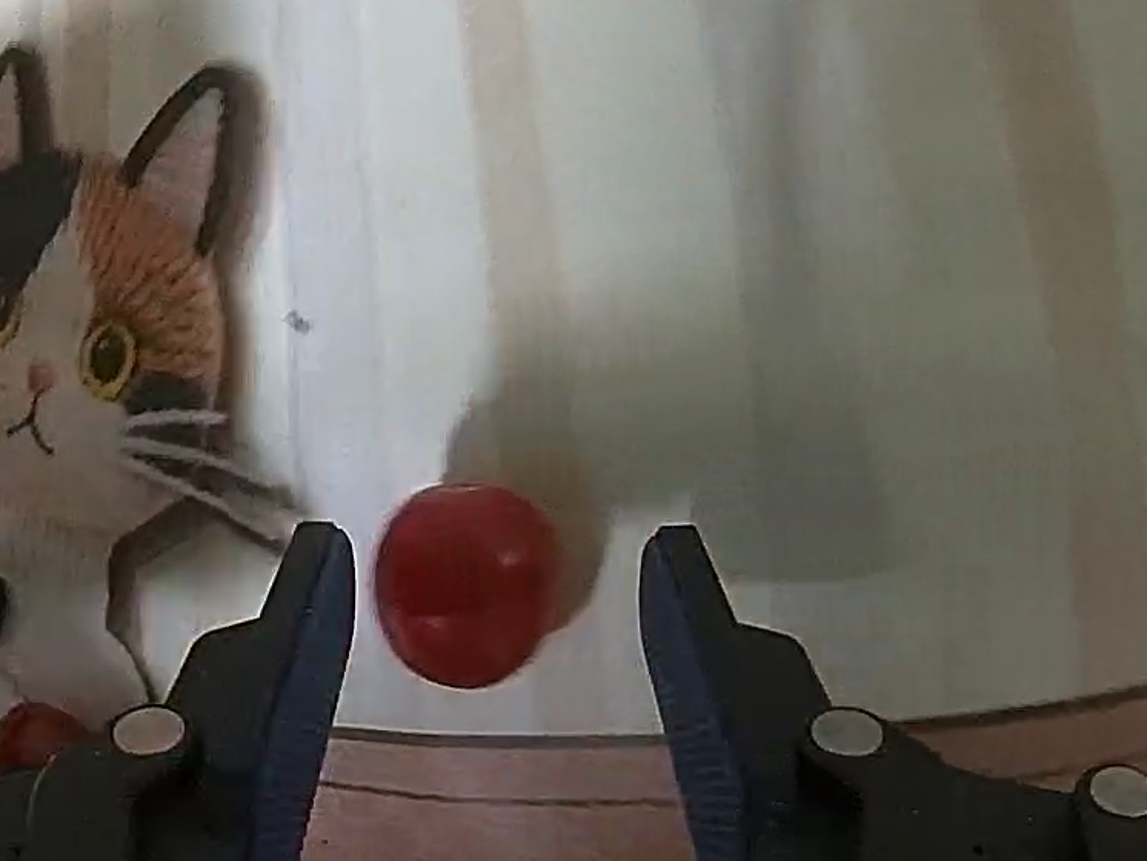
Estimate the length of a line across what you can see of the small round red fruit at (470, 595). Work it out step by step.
True size ≈ 3.1 cm
Endpoints: (470, 483), (470, 689)
Apparent size = 689 - 483 = 206 px
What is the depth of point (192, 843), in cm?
6.5
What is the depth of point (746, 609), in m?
0.136
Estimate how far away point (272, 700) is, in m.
0.082
